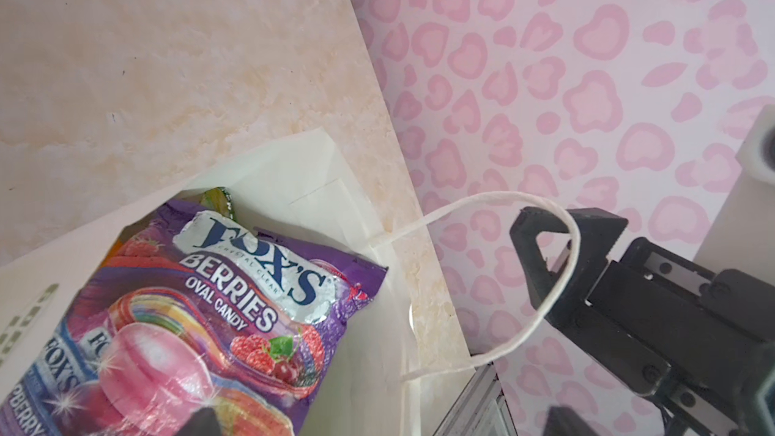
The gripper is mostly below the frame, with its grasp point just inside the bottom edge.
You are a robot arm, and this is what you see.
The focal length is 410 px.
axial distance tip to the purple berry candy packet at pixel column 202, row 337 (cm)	7
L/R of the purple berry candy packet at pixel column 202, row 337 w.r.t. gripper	left
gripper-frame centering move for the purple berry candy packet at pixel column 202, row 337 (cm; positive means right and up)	(-8, -4)
